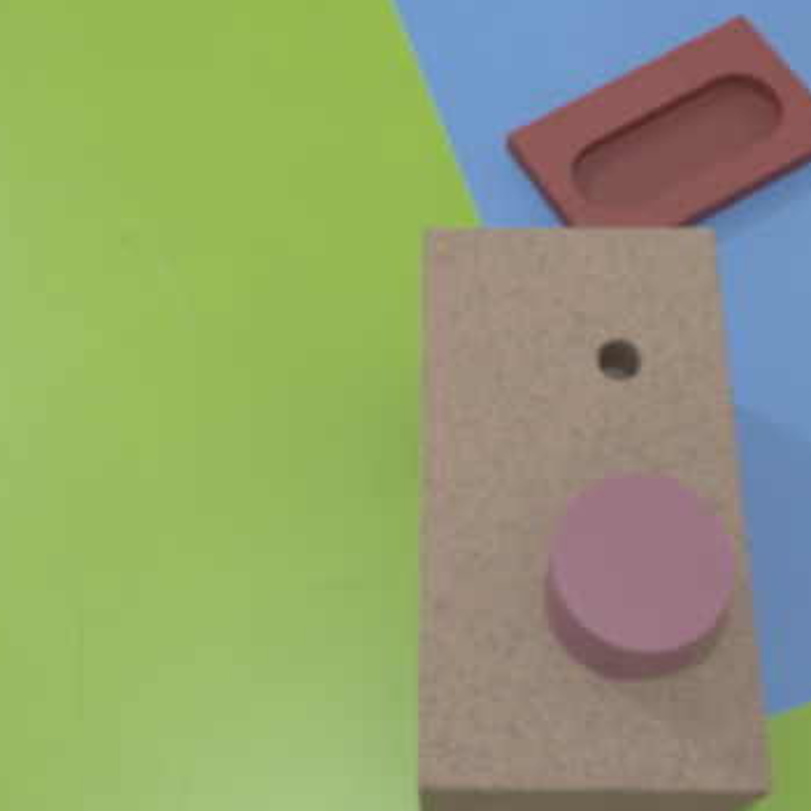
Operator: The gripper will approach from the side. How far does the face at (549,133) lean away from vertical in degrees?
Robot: 90°
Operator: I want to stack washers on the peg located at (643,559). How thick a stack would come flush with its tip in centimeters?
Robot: 2 cm
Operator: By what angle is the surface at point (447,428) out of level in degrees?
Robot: 0°
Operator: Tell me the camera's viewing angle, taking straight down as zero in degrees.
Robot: 22°
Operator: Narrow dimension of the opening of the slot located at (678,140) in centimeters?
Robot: 2 cm
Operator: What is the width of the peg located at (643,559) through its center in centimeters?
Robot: 3 cm
